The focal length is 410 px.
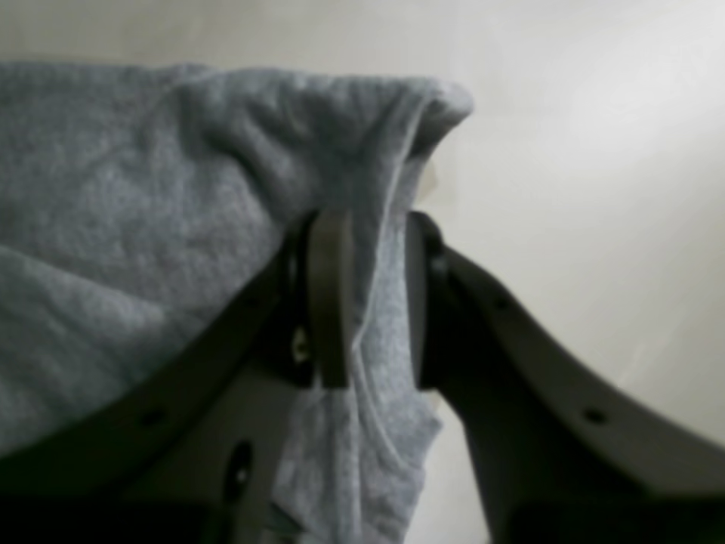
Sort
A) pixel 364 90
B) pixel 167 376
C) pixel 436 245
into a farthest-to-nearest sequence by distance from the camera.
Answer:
pixel 364 90, pixel 436 245, pixel 167 376

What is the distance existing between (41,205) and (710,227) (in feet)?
0.900

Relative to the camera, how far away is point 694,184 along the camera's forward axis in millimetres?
182

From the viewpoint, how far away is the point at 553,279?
0.184 meters

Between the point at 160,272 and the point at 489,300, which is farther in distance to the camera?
the point at 160,272

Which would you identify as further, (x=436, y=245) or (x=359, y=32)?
(x=359, y=32)

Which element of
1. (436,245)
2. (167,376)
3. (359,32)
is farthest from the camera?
(359,32)

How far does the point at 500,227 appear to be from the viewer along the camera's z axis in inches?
7.17

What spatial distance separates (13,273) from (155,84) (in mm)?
81

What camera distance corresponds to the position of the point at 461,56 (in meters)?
0.177

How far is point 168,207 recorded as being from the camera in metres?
0.146

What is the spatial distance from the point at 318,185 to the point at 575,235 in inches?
4.67

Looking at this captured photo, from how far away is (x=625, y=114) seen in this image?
0.588ft

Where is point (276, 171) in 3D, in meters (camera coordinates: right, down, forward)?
(-0.029, -0.034, 0.143)

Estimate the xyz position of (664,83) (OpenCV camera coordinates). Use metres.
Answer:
(0.135, -0.084, 0.179)

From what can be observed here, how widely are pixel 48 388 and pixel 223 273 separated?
0.073 m

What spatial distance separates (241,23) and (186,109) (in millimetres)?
57

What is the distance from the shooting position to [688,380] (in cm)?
18.9

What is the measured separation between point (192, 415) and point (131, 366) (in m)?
0.103

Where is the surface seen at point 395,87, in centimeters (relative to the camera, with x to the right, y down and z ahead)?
(1.0, -5.8, 12.9)

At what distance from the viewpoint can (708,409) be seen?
0.190 m

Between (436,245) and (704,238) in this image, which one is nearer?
(436,245)

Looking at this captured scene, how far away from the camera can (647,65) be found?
0.584 ft
